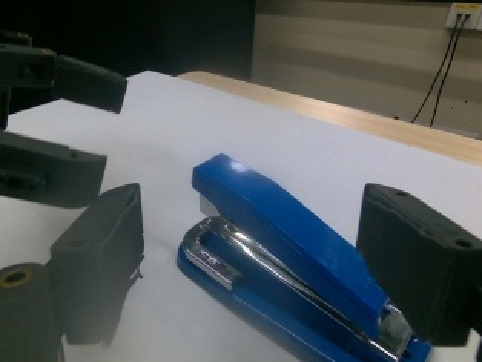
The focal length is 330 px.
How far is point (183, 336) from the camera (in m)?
0.163
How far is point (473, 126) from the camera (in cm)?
118.4
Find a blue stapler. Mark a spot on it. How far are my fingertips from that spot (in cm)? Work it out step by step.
Where the fingertips would meet: pixel (246, 203), depth ≈ 11.2 cm
Blue stapler: pixel (267, 258), depth ≈ 16.8 cm
Ahead = object depth - fingertip depth = 16.8 - 11.2 = 5.6 cm
Right of the fingertips ≈ 1.5 cm
Down from the fingertips ≈ 3.1 cm
Distance = √(ahead² + right² + down²) = √(5.6² + 1.5² + 3.1²) = 6.6 cm
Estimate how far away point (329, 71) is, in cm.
139.4
